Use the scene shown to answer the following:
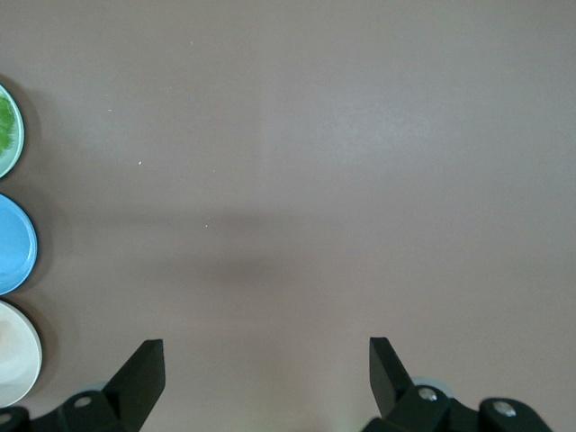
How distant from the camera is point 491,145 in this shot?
572mm

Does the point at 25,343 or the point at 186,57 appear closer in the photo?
the point at 186,57

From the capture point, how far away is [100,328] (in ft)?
2.17

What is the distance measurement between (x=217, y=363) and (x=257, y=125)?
0.45 m

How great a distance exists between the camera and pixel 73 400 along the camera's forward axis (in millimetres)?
103

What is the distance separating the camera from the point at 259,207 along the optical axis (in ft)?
2.00

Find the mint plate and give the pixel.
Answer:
(12, 126)

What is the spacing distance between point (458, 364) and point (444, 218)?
0.906 feet

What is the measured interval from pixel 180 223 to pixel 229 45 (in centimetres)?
31.3

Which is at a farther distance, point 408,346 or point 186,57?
point 408,346

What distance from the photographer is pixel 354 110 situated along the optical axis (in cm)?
57.5

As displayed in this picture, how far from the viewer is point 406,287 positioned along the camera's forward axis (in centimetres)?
61.7

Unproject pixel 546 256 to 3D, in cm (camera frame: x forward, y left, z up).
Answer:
(59.5, -44.3, -6.7)

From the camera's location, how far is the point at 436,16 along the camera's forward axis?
0.55m

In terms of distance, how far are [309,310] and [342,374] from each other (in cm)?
14.2

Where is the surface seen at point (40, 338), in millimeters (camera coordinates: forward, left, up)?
(669, 484, -236)

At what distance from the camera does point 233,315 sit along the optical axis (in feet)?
2.11
